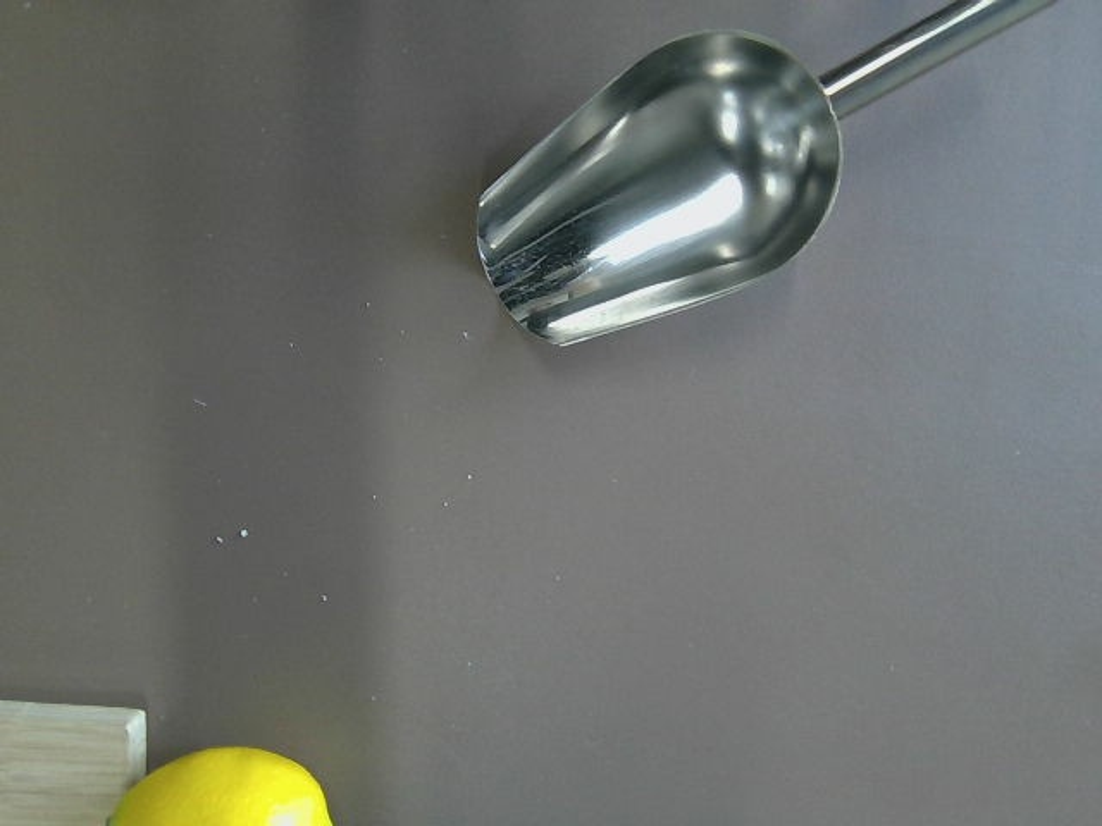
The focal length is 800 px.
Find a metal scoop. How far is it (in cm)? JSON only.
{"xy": [674, 181], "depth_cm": 32.3}
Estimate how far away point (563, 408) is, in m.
0.356
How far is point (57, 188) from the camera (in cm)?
33.3
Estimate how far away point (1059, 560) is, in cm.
37.6
